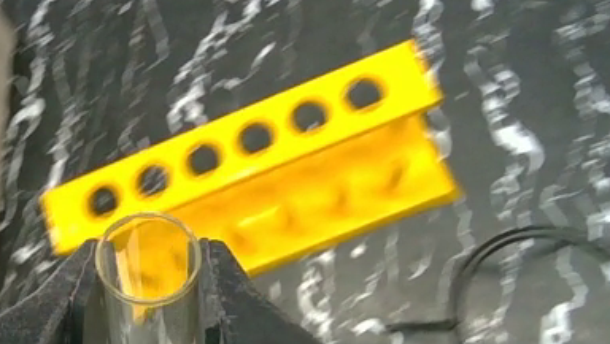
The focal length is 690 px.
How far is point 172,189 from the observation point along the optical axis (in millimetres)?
383

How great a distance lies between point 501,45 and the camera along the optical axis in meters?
0.482

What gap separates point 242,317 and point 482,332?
0.369 metres

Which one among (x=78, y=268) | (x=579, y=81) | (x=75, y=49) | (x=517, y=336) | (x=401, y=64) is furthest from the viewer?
(x=75, y=49)

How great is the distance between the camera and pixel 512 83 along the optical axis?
0.475 metres

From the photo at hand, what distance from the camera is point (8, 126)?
1.651 feet

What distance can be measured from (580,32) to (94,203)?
32.9 cm

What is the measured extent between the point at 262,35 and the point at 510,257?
0.223 meters

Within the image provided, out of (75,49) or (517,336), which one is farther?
(75,49)

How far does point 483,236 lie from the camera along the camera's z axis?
1.485ft

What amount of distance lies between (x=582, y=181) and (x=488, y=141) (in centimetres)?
5.9

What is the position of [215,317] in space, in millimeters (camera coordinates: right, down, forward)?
(-13, 21, 97)

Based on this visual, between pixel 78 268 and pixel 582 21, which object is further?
pixel 582 21

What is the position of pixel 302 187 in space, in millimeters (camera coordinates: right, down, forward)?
(-3, 10, 439)

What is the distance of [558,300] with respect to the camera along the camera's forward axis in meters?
0.440

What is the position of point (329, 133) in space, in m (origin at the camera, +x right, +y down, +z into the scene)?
(0.012, -0.021, 0.381)

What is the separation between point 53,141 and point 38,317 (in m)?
0.435

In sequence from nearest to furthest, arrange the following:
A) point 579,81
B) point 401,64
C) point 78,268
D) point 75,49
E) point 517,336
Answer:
point 78,268, point 401,64, point 517,336, point 579,81, point 75,49

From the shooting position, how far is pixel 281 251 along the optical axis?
0.446 m

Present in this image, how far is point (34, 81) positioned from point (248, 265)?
227mm

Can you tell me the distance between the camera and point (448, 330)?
44.1 centimetres

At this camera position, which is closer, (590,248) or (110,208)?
(110,208)

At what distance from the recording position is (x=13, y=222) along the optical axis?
1.586 feet
